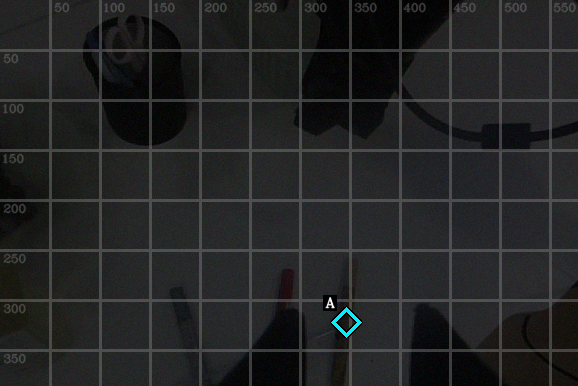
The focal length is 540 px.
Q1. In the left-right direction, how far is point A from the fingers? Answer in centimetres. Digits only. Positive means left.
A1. +0.8

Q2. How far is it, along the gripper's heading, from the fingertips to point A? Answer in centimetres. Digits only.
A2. 35.0

